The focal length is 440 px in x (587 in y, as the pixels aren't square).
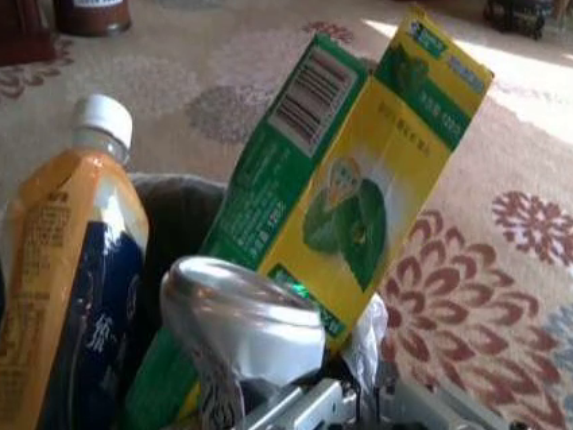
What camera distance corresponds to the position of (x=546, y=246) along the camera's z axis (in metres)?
0.865

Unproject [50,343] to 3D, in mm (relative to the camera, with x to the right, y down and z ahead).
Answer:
(-84, 35, 167)

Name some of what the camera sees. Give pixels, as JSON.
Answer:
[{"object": "crushed silver can", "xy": [237, 337]}]

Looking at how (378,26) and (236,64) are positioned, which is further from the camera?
(378,26)

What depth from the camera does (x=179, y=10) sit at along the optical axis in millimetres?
1686

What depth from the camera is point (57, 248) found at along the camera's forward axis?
0.587 feet

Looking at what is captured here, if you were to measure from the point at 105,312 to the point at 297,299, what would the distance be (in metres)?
0.082

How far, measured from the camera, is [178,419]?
168 mm

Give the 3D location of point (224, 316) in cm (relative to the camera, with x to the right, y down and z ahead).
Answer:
(-1.8, 2.3, 13.6)

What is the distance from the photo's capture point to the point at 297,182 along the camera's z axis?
0.161 meters

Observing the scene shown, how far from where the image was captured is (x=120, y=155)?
23.2 cm

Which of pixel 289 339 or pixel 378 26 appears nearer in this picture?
pixel 289 339

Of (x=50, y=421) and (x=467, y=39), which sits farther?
(x=467, y=39)

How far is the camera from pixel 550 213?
3.092ft

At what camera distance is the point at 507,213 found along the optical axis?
0.933m

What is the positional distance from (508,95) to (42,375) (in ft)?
4.967

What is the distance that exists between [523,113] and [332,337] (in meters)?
1.373

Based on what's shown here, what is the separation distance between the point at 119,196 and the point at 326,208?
0.098 meters
